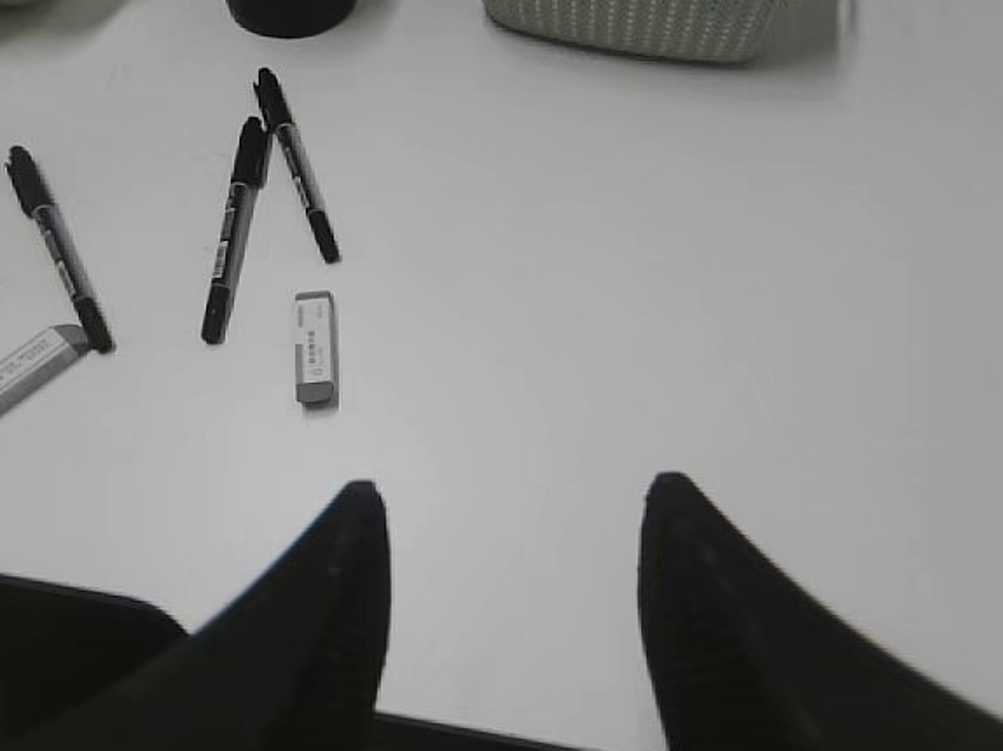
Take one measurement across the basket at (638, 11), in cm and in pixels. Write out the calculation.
Physical size ~ 15.3 cm
Opposite edges: (495, 22), (776, 22)
Size in pixels = 776 - 495 = 281 px
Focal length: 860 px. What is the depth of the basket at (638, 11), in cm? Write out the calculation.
Depth = focal length * physical size / size in pixels = 860 * 15.3 / 281 = 46.8 cm
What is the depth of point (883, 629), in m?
0.318
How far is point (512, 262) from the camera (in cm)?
40.4
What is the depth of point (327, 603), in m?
0.087
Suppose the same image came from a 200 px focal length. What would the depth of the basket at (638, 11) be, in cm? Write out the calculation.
Depth = focal length * physical size / size in pixels = 200 * 15.3 / 281 = 10.9 cm
